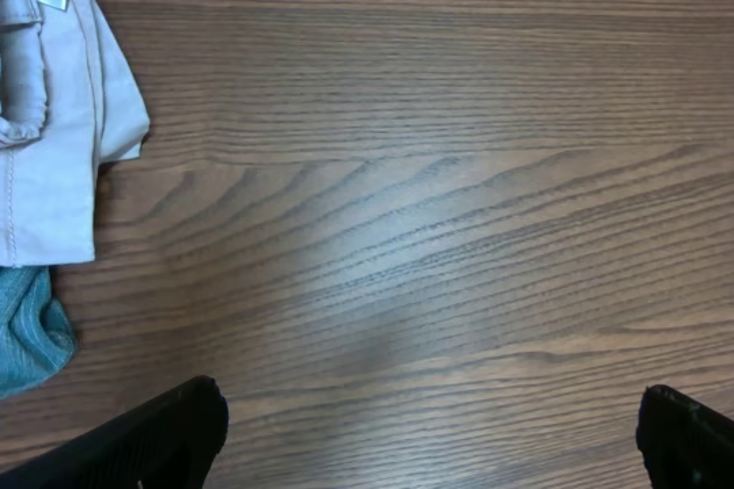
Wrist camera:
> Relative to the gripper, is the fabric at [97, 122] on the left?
Yes
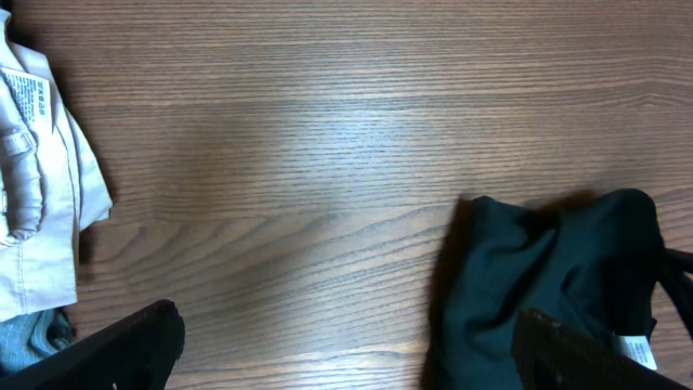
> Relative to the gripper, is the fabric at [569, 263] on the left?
No
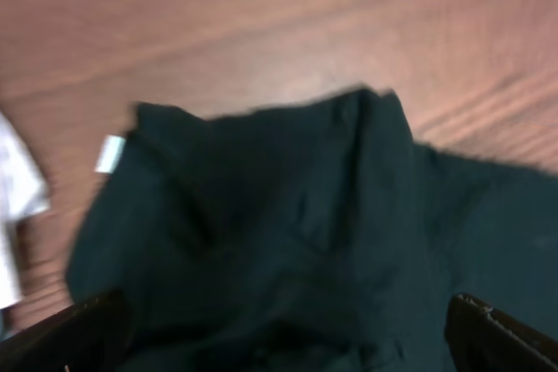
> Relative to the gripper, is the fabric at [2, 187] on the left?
Yes
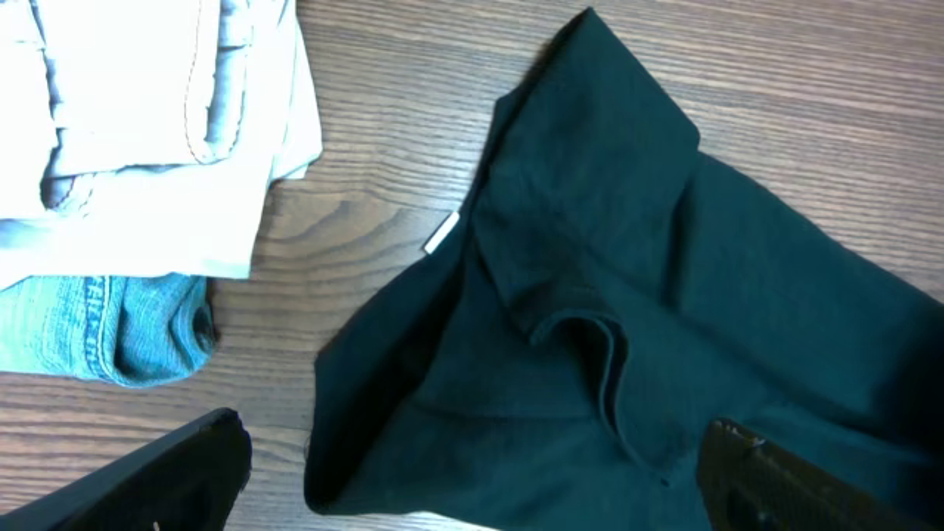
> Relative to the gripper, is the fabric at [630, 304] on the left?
No
